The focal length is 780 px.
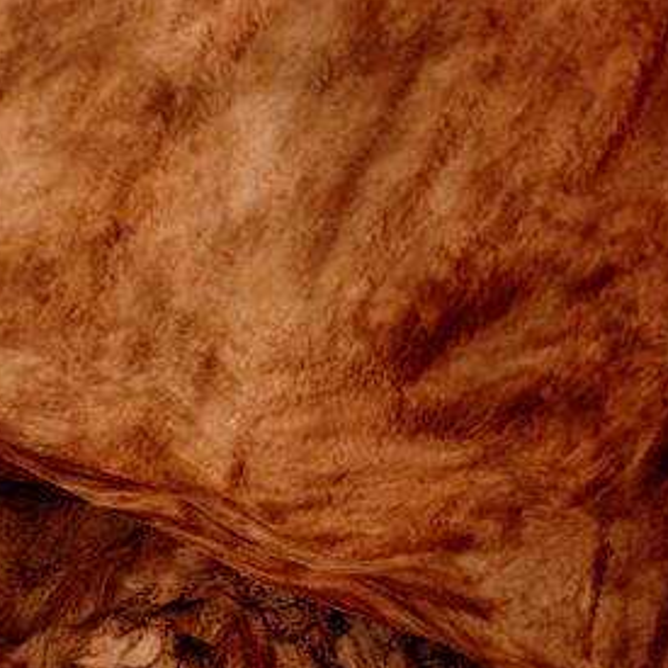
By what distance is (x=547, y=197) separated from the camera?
5.63 m

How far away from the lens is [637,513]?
733 cm

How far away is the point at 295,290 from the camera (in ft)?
19.3

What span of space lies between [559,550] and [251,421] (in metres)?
3.48

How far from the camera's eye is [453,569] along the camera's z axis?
7.95 metres

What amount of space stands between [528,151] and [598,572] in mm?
4459

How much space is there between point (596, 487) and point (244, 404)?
10.7 feet

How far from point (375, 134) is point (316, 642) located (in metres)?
10.9

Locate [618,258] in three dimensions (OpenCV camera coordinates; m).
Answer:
(2.17, -0.56, 6.06)

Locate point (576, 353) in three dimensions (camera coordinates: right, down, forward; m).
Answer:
(1.98, 0.18, 6.42)

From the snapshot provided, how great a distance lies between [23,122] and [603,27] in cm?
415

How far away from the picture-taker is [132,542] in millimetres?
15689

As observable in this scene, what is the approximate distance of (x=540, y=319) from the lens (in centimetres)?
620

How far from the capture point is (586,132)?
17.9 ft

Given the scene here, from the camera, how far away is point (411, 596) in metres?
8.65

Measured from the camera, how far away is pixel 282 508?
731 centimetres

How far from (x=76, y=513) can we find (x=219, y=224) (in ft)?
44.0

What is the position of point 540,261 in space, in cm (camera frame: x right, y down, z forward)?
(154, -53, 590)
